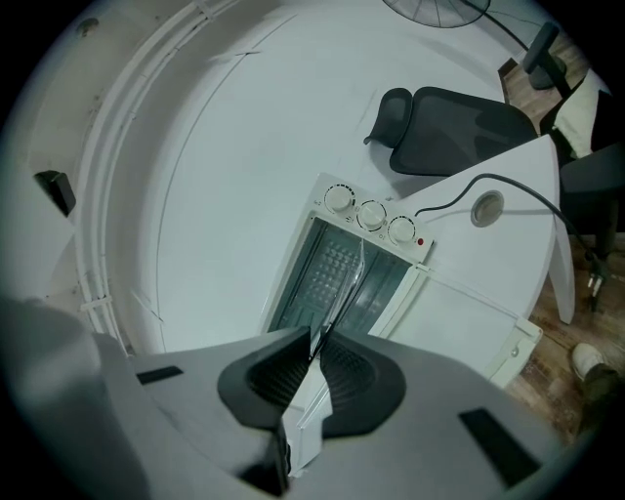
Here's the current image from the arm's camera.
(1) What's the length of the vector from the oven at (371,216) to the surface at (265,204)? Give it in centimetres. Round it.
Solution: 59 cm
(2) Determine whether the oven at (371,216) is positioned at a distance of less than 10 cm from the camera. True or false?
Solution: false
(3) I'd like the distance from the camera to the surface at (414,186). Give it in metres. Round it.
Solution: 0.58 m
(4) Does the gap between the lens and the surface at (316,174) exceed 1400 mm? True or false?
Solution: false
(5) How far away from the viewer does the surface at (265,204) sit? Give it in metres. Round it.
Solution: 0.68 m
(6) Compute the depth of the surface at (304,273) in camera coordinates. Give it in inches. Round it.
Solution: 19 in
